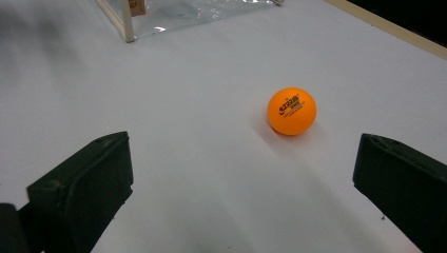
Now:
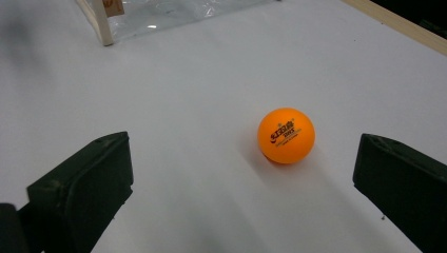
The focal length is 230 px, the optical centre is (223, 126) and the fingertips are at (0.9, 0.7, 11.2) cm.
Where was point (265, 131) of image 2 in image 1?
[274, 105]
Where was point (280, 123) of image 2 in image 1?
[287, 98]
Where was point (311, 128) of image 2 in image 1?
[313, 102]
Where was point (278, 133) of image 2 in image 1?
[285, 105]
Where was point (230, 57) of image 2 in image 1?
[238, 52]
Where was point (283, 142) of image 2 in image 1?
[290, 113]
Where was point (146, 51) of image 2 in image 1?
[163, 46]
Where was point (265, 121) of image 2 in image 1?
[274, 98]
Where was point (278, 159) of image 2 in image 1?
[285, 130]
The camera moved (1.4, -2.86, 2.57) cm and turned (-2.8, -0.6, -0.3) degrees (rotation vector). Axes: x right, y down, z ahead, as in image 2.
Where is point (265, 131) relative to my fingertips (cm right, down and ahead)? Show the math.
Same point in image 1: (274, 105)
Lens distortion: small
Corrected for the turn = (274, 105) rotated by (2.8, 0.6, 0.3) degrees = (277, 94)
Parallax in y = 94 - 131 = -37 px
Pixels from centre = 94 - 126 = -32 px
Depth = (focal length × move down - pixels from centre × move ahead) / parallax = (230 × (-2.86) - (-32) × 2.57) / (-37) = (-657.8 - (-82.24)) / (-37) = -575.56 / (-37) = 15.6 cm
Right of the camera = (x - centre x) × depth / focal length = (265 - 223) × 15.6 / 230 = 2.8 cm
Down from the camera = (y - centre y) × depth / focal length = (131 - 126) × 15.6 / 230 = 0.3 cm
Offset = (right, down, depth) - fingertips = (2.8, 0.3, 15.6) - (0.9, 0.7, 11.2) = (1.9, -0.4, 4.4) cm
Would the fingertips close on that exact spot? no
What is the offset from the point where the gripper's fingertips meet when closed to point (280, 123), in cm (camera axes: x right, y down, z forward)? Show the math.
Same point in image 1: (287, 98)
Lens distortion: small
Corrected for the turn = (287, 98) rotated by (2.8, 0.6, 0.3) degrees = (290, 87)
Parallax in y = 87 - 123 = -36 px
Pixels from centre = 87 - 126 = -39 px
Depth = (focal length × move down - pixels from centre × move ahead) / parallax = (230 × (-2.86) - (-39) × 2.57) / (-36) = (-657.8 - (-100.23)) / (-36) = -557.57 / (-36) = 15.5 cm
Right of the camera = (x - centre x) × depth / focal length = (280 - 223) × 15.5 / 230 = 3.8 cm
Down from the camera = (y - centre y) × depth / focal length = (123 - 126) × 15.5 / 230 = -0.2 cm
Offset = (right, down, depth) - fingertips = (3.8, -0.2, 15.5) - (0.9, 0.7, 11.2) = (2.9, -0.9, 4.3) cm
Would the fingertips close on that exact spot? no
